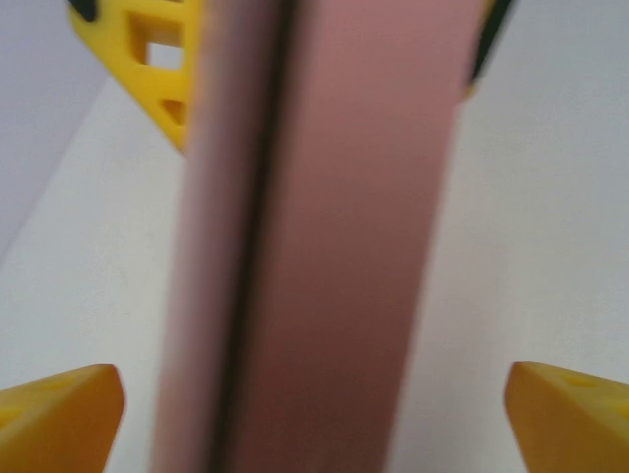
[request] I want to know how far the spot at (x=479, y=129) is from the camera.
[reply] About 0.228 metres
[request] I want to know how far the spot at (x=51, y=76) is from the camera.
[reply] About 0.455 metres
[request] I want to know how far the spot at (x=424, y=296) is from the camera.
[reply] About 0.206 metres
